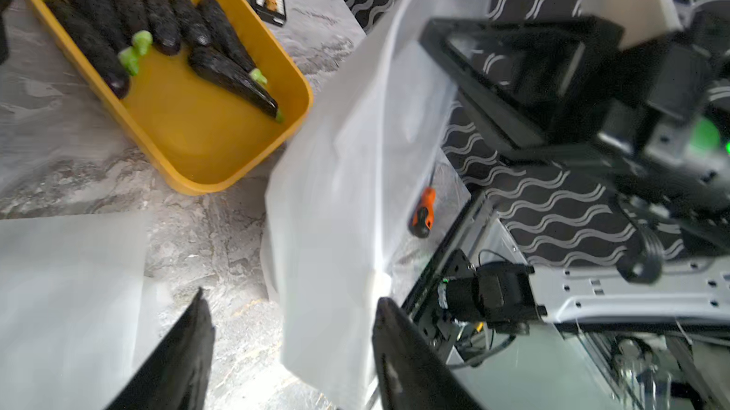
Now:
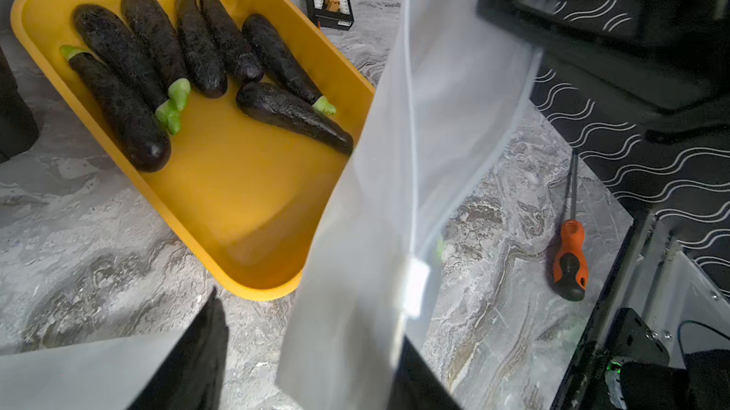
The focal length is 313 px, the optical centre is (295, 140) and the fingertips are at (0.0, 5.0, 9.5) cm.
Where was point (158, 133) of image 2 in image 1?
[121, 71]
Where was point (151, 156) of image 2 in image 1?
[115, 86]
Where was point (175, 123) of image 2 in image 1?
[135, 67]
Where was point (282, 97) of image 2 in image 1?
[226, 62]
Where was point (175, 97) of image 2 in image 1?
[138, 44]
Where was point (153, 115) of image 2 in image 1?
[117, 56]
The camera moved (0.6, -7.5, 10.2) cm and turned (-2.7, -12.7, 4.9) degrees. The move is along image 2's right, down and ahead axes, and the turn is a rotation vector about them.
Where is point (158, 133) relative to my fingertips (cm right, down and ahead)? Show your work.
Match in image 1: (121, 71)
Lens distortion: small, but non-square pixels can throw off triangulation
Estimated depth ≈ 29.7 cm
Right of the camera = (x - centre x) · depth / focal length = (158 - 295) · 29.7 / 313 = -13.0 cm
Down from the camera = (y - centre y) · depth / focal length = (133 - 140) · 29.7 / 313 = -0.7 cm
Offset = (right, down, depth) - fingertips = (-13.0, -0.7, 29.7) - (0.0, 5.0, 9.5) = (-13.0, -5.7, 20.2) cm
Would the fingertips close on that exact spot? no
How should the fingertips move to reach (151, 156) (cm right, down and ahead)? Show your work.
Match in image 1: (115, 86)
Lens distortion: small, but non-square pixels can throw off triangulation
Estimated depth ≈ 29.0 cm
Right of the camera = (x - centre x) · depth / focal length = (151 - 295) · 29.0 / 313 = -13.3 cm
Down from the camera = (y - centre y) · depth / focal length = (156 - 140) · 29.0 / 313 = 1.5 cm
Offset = (right, down, depth) - fingertips = (-13.3, 1.5, 29.0) - (0.0, 5.0, 9.5) = (-13.3, -3.5, 19.5) cm
Would the fingertips close on that exact spot? no
